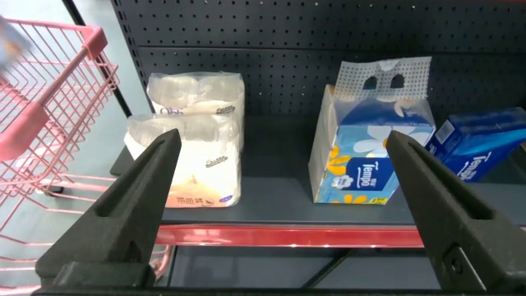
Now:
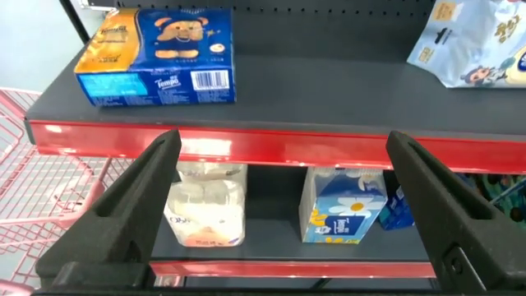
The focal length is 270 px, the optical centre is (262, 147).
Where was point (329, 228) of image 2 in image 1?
[350, 180]
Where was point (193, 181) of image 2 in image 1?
[172, 116]
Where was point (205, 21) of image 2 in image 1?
out of view
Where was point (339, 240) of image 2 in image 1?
[361, 199]
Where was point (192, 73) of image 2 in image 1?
out of view
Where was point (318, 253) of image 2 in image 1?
[335, 216]
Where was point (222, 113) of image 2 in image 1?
out of view
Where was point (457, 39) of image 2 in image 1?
out of view
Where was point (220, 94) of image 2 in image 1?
out of view
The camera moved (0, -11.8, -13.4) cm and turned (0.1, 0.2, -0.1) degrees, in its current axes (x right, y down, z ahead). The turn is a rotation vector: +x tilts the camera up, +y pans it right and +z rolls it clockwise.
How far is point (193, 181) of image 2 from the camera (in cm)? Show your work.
In image 1: (172, 116)
Lens distortion: small
Corrected for the turn = (172, 116) rotated by (-0.1, -0.2, 0.1) degrees = (171, 116)
Parallax in y = 116 - 181 = -65 px
Pixels from centre = 116 - 147 = -31 px
Depth = (focal length * move down - pixels from centre * move ahead) / parallax = (270 * (-11.8) - (-31) * (-13.4)) / (-65) = (-3186 - 415.4) / (-65) = -3601.4 / (-65) = 55.4 cm
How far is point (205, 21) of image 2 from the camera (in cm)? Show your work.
In image 1: out of view, so can't triangulate
Estimated depth ~ 33.2 cm
